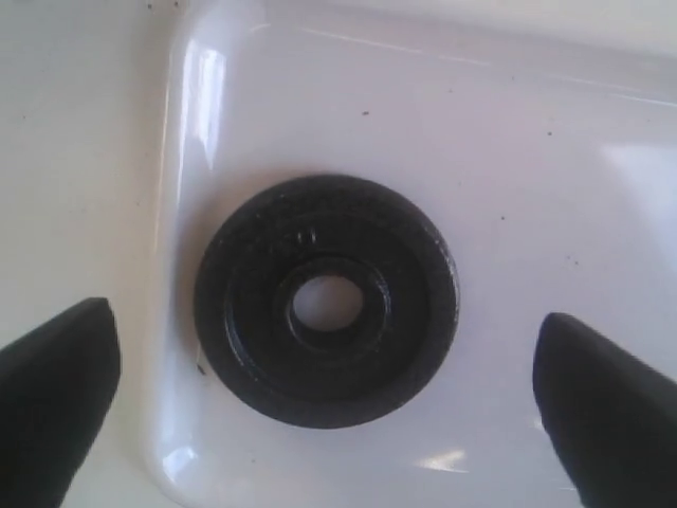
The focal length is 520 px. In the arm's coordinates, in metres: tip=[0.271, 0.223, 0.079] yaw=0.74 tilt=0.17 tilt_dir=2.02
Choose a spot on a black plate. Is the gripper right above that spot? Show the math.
Black plate: pixel (328, 303)
Spot straight below the gripper: (323, 284)
Gap right in the picture ≈ 0.002 m
Gap up in the picture ≈ -0.008 m
Picture right, in the arm's axes = (cos(yaw), sin(yaw)) = (cos(0.74), sin(0.74)) = (0.738, 0.674)
Picture up, in the arm's axes = (-sin(yaw), cos(yaw)) = (-0.674, 0.738)
Move = gap right × picture right + gap up × picture up = 0.002 × (0.738, 0.674) + (-0.008) × (-0.674, 0.738) = (0.007, -0.005) m
Goal = tip + move = (0.271, 0.223) + (0.007, -0.005) = (0.278, 0.218) m
Length of the move = √(0.007² + (-0.005)²) = 0.009 m
Lined up (within 0.02 m)? 0.009 < 0.02, so yes
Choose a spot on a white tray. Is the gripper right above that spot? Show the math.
White tray: pixel (530, 138)
Spot straight below the gripper: (323, 284)
Gap right in the picture ≈ 0.071 m
Gap up in the picture ≈ 0.053 m
Picture right, in the arm's axes = (cos(yaw), sin(yaw)) = (cos(0.74), sin(0.74)) = (0.738, 0.674)
Picture up, in the arm's axes = (-sin(yaw), cos(yaw)) = (-0.674, 0.738)
Move = gap right × picture right + gap up × picture up = 0.071 × (0.738, 0.674) + 0.053 × (-0.674, 0.738) = (0.017, 0.087) m
Goal = tip + move = (0.271, 0.223) + (0.017, 0.087) = (0.288, 0.310) m
Length of the move = √(0.017² + 0.087²) = 0.089 m
Lined up (within 0.02 m)? 0.089 ≥ 0.02, so no
